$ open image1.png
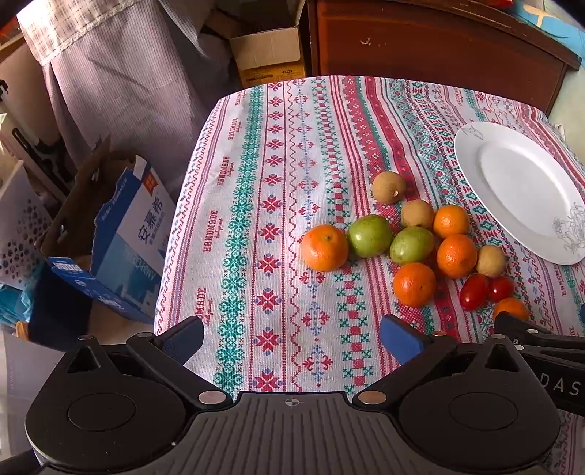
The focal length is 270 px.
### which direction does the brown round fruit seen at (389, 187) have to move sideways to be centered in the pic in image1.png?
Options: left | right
left

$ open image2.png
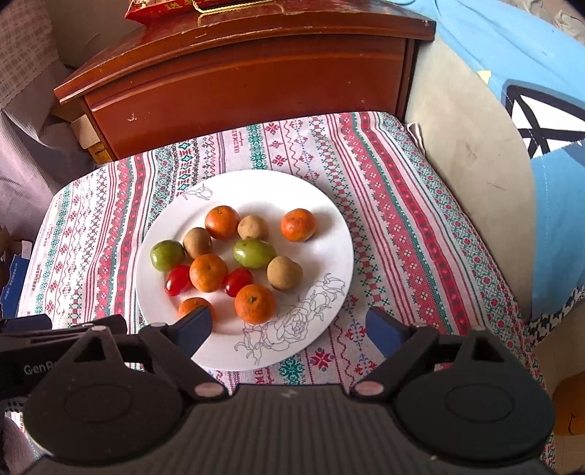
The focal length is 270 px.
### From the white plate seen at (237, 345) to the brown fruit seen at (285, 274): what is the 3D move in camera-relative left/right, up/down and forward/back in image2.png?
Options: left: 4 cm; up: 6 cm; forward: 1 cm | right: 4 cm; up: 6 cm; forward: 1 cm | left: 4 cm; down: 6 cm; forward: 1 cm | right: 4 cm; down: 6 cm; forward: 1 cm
right: 4 cm; up: 6 cm; forward: 1 cm

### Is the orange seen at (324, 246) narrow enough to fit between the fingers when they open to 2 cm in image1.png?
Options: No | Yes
No

